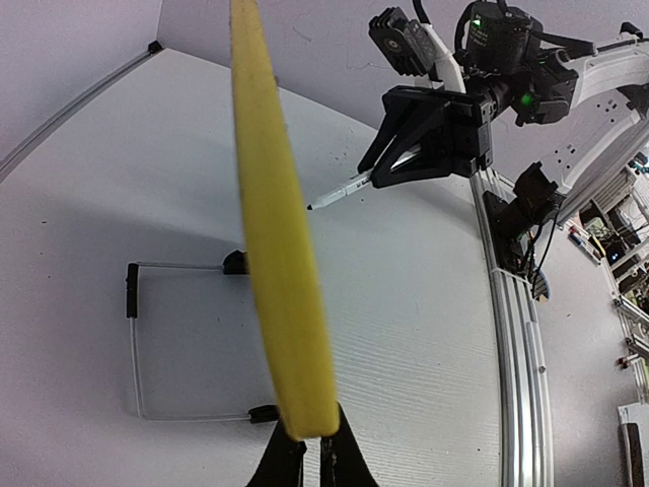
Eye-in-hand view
Operator: I need the actual distance from the marker located at column 340, row 190 to the spot at column 452, row 20, not the on-screen one. Roughly is fine. Spell it out.
Robot: Four hundred eighty-three millimetres.
Operator: If you stretched a string from the spot at column 124, row 220 straight to the spot at column 58, row 140, how long would it be? Roughly is fine. Spell it out.
Robot: One hundred eighty-two millimetres.
Operator: Let me know the depth of the spot at column 58, row 140. Roughly is fine. Spell it out.
Robot: Three hundred seventy millimetres.
Operator: what depth is the marker located at column 340, row 190 at
Roughly is fine. Spell it out.
Robot: Two hundred forty-five millimetres.
Operator: How much larger is the depth of the spot at column 529, row 393 than that of the spot at column 159, row 386? Roughly is fine. Spell it out.
Robot: One hundred twenty-seven millimetres.
Operator: Report the depth value at the spot at column 452, row 20. Roughly is fine. Spell it out.
Robot: Four hundred ninety-four millimetres.
Operator: Give the depth of the spot at column 549, row 403 relative to the camera. Roughly is fine. Spell it out.
Robot: Three hundred ninety-two millimetres.
